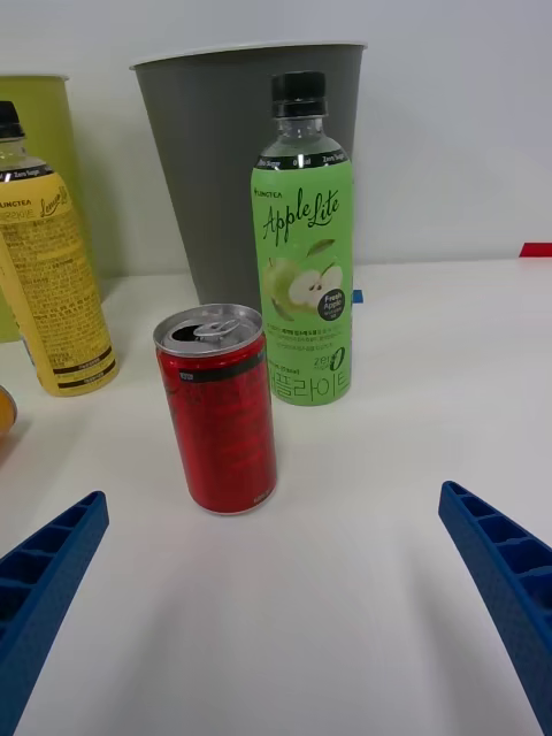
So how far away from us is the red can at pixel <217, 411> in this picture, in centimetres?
20.6
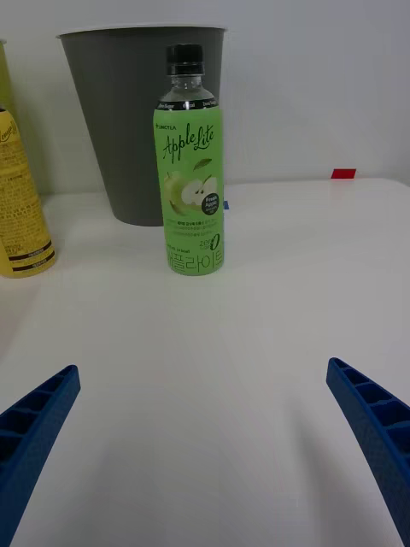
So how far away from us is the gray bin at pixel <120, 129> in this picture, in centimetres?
39.7
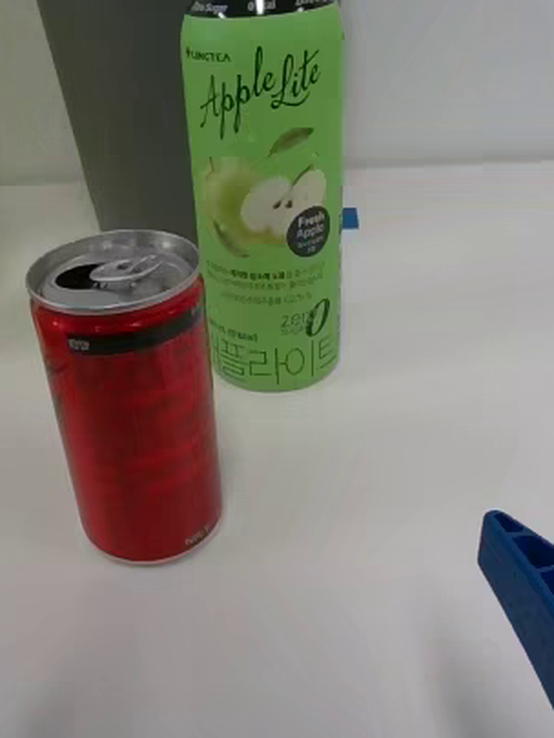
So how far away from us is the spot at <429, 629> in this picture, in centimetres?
22.9
